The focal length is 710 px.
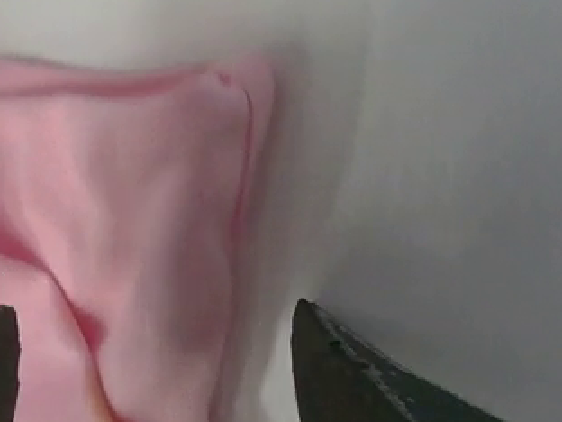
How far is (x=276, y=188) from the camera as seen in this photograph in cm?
14.9

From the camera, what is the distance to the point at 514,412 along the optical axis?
5.22 inches

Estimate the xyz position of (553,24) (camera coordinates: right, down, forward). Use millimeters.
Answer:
(43, -30, 120)

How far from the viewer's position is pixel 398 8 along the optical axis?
0.431 feet

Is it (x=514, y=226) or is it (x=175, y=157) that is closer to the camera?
(x=514, y=226)

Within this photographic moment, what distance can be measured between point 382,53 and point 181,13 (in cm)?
4.7

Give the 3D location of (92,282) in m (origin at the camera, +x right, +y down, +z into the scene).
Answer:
(-0.045, 0.017, 0.165)

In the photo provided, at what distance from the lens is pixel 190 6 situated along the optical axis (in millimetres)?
152

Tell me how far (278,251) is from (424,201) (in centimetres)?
3.3

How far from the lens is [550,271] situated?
0.13 meters

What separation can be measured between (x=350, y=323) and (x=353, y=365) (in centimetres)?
3.6

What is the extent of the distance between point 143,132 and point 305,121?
0.04 m

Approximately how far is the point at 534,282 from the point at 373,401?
45 millimetres

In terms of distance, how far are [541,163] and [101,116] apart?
92 mm

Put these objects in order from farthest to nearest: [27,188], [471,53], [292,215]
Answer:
[27,188] → [292,215] → [471,53]

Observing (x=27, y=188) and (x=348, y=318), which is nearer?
(x=348, y=318)

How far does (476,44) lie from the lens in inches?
4.98

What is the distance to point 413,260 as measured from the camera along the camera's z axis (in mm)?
137

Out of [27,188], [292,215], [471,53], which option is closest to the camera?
[471,53]

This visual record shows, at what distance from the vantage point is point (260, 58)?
0.477ft

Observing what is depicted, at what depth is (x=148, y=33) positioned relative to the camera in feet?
0.52

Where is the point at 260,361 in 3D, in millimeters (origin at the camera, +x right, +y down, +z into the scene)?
(-5, 33, 157)

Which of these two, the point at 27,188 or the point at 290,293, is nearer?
the point at 290,293
